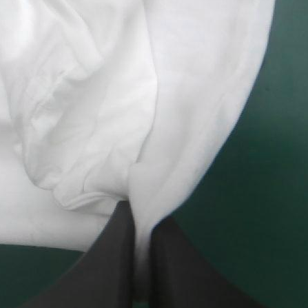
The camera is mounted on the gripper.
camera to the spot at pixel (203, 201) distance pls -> Around 6.9in
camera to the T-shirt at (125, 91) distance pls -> Around 5.8in
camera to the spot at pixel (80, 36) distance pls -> Around 5.6in
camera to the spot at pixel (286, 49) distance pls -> Around 5.8in
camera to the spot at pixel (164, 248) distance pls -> Around 3.5in
